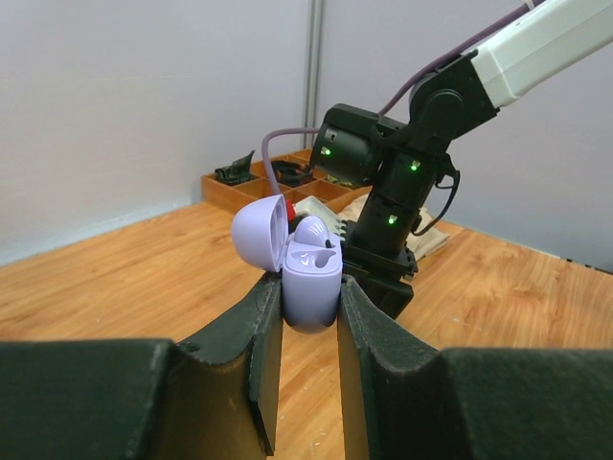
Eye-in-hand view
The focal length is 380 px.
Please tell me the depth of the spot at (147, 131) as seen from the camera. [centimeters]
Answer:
Roughly 65.8 cm.
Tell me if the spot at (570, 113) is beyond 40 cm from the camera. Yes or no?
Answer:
yes
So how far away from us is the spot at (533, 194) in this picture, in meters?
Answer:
Looks like 0.725 m.
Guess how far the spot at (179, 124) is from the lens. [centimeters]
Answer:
70.1 cm or so.
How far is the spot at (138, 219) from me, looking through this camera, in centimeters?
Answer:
69.9 cm or so.
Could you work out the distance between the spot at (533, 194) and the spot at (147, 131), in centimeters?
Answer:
Around 73.5 cm.
